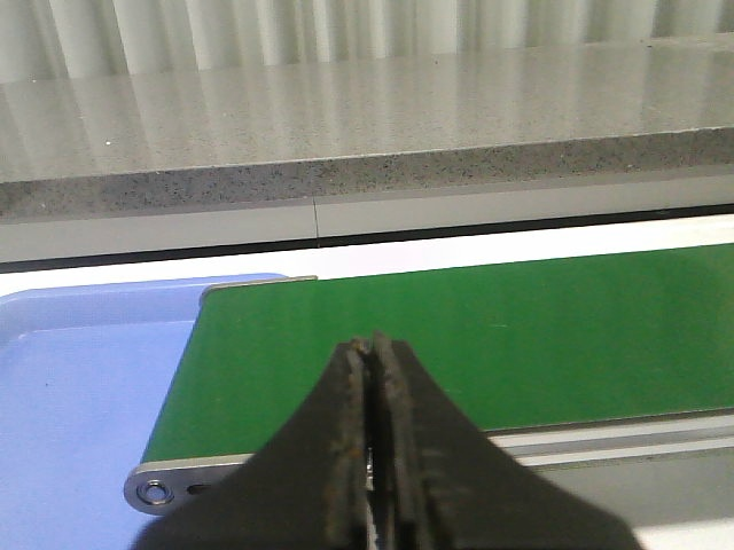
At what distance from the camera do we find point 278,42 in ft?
3.417

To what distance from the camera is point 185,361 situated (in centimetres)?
31.6

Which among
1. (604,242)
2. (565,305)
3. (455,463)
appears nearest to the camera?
(455,463)

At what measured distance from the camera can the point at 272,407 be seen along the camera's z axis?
0.910 feet

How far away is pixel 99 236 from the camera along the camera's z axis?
0.568m

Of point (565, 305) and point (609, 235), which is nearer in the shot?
point (565, 305)

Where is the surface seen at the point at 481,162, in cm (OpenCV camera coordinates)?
(10.9, -8.5, 54.4)

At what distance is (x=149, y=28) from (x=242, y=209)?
63.5cm

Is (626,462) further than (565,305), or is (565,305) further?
(565,305)

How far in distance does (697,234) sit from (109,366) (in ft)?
1.719

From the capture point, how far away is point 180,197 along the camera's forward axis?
54.7 centimetres

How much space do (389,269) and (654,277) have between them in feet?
0.764

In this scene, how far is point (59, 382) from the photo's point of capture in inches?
15.94

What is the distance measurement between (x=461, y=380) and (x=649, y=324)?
0.115 m

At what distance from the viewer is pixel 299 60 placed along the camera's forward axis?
3.474 feet

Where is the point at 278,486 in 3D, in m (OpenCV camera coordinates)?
(-0.010, 0.027, 0.063)

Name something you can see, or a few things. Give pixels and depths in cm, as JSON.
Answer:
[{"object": "blue tray", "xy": [82, 378], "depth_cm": 40.7}, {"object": "green conveyor belt", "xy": [516, 332], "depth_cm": 31.5}]

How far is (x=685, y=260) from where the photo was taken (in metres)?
0.371
